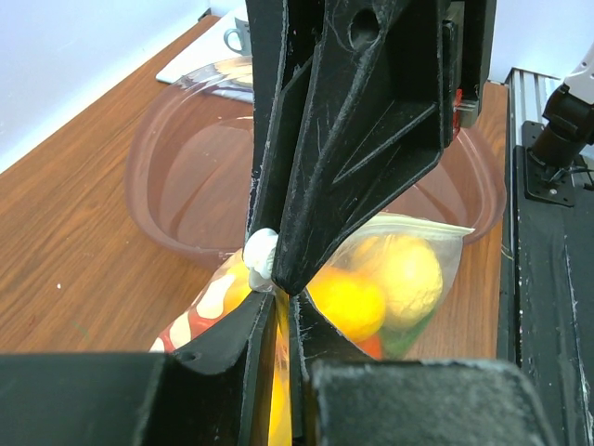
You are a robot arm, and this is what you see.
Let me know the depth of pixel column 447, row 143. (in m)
0.134 metres

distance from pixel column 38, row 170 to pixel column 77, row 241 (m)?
0.158 metres

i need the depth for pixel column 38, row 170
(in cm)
52.5 centimetres

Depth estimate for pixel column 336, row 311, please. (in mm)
230 millimetres

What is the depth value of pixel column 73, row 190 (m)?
0.506 metres

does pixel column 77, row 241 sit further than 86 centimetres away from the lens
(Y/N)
N

